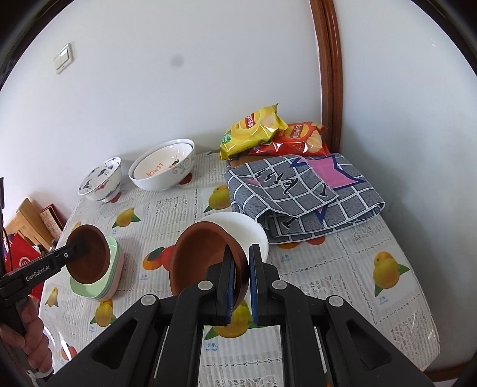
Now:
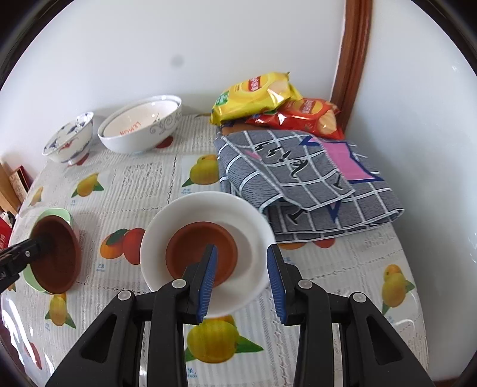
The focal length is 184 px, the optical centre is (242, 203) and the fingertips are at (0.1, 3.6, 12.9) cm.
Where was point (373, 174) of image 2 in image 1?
[356, 178]
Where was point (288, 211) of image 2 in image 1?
[283, 220]
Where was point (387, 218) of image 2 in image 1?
[370, 213]
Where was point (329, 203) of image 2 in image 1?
[314, 209]
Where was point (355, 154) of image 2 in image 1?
[339, 165]
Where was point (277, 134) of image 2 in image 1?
[271, 162]
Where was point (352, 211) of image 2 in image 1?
[337, 212]
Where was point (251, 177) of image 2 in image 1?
[249, 198]
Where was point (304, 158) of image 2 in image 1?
[295, 177]
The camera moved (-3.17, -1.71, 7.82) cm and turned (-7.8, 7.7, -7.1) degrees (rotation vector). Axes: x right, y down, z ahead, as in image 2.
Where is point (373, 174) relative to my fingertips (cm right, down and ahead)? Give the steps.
Match in image 1: (356, 178)
Lens distortion: too large to triangulate
Depth by eye ≈ 24.5 cm
Right of the camera ≈ 21.7 cm
Down from the camera ≈ -4.7 cm
Offset = (right, down, depth) - fingertips = (21.7, -4.7, 24.5) - (0.1, 3.6, 12.9) = (21.6, -8.3, 11.6) cm
Would closing now pinch that exact spot? no
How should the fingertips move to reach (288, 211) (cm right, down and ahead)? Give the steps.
Match in image 1: (283, 220)
Lens distortion: small
With the camera's turn undone = (283, 220) rotated by (7.8, -7.7, 7.1) degrees = (257, 198)
Shift in x = 257 - 288 = -31 px
Pixels from centre = 257 - 242 = 15 px
Depth = (focal length * move right - pixels from centre * move ahead) / shift = (184 * (-3.17) - 15 * 7.82) / (-31) = (-583.28 - 117.3) / (-31) = -700.58 / (-31) = 22.6 cm
Right of the camera ≈ 5.8 cm
Down from the camera ≈ 1.0 cm
Offset = (right, down, depth) - fingertips = (5.8, 1.0, 22.6) - (0.1, 3.6, 12.9) = (5.7, -2.6, 9.7) cm
Would closing now pinch that exact spot? no
